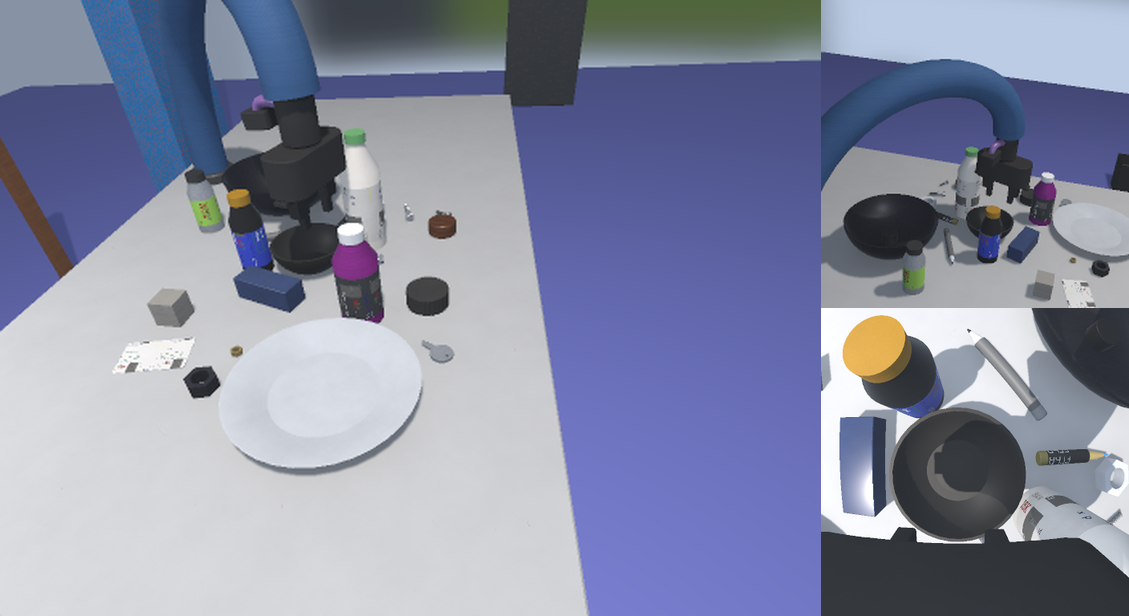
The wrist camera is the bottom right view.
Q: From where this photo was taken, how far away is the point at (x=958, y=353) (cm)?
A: It's about 19.0 centimeters away.
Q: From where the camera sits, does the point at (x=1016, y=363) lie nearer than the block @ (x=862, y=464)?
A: no
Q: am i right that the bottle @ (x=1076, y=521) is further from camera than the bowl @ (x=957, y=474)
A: no
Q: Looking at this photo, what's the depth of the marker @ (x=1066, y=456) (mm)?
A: About 196 millimeters.
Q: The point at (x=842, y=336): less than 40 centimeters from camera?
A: yes
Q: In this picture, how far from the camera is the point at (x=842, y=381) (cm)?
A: It's roughly 18.2 centimeters from the lens.
